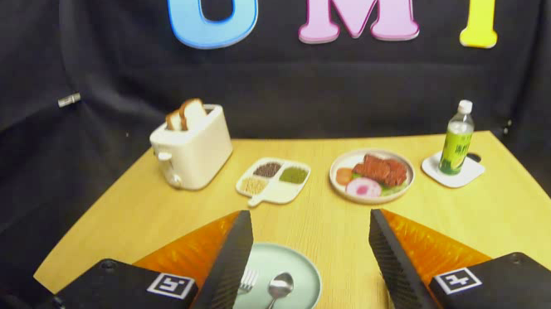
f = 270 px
### farther from camera: the pale wooden bench at pixel (504,213) or the point at (192,133)? Format: JSON
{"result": "point at (192,133)"}

### Give me the depth of the point at (268,133). Answer in metres. No need to be exact. Format: JSON
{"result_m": 0.89}

### Under 0.5 meters from the camera, the point at (133,124)? Format: JSON
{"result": false}

### From the camera, how far is the point at (314,264) in metres? No need to be exact. Format: JSON
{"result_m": 0.44}

### Figure out whether the point at (301,56) or the point at (275,128) is nearer the camera. Format: JSON
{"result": "point at (301,56)"}

### Estimate, in the real 3D scene, the distance from the point at (283,70) to the pale wooden bench at pixel (504,213). Answer in metres. No need to be exact. Format: JSON
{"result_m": 0.71}

### what is distance of the point at (283,70) to the camera
Answer in metres. No need to be exact. Format: JSON
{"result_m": 0.75}

